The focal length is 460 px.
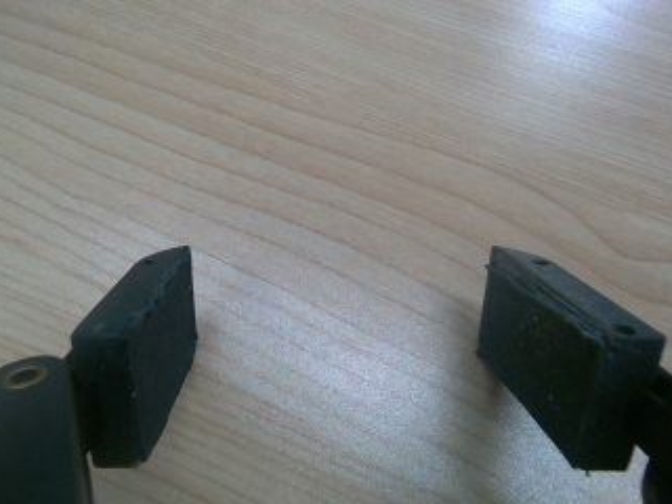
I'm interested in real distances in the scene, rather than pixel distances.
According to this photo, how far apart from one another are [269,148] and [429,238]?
54mm

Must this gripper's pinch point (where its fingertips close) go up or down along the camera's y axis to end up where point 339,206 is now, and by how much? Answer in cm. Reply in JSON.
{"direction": "up", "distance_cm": 1.9}

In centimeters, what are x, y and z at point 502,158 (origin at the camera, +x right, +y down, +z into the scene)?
(4.9, -2.8, 13.8)

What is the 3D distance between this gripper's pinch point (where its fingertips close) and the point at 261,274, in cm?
1.9

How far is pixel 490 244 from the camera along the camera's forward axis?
124 mm

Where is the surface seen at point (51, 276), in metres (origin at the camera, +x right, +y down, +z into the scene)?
(-0.073, 0.006, 0.111)

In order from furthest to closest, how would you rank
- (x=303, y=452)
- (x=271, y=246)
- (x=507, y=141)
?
(x=507, y=141), (x=271, y=246), (x=303, y=452)

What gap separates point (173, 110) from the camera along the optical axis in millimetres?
141

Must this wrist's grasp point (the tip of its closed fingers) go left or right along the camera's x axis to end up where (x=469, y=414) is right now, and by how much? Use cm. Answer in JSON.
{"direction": "right", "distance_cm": 2.9}

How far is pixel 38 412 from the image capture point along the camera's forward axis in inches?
2.09

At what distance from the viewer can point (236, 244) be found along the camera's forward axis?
0.119m

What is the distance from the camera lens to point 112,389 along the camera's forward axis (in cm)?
6.2

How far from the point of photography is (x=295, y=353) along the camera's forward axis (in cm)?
10.6

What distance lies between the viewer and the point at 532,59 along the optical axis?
161 millimetres

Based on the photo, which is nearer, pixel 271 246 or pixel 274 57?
pixel 271 246

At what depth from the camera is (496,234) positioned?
125 millimetres

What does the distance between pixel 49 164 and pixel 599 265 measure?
0.155 m

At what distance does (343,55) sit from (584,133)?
8.1 centimetres

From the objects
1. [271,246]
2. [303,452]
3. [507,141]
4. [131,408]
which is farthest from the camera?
[507,141]

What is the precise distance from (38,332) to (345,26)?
0.141 m

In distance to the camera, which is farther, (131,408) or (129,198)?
(129,198)

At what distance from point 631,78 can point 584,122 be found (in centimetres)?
2.9

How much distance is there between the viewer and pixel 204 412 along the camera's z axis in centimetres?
9.8

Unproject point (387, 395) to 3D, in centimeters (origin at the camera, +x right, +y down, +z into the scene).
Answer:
(1.1, 3.2, 10.3)

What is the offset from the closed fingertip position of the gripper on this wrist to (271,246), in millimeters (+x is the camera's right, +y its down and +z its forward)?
(-17, -8, 7)

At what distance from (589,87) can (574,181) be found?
4.2 cm

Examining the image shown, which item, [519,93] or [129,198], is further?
[519,93]
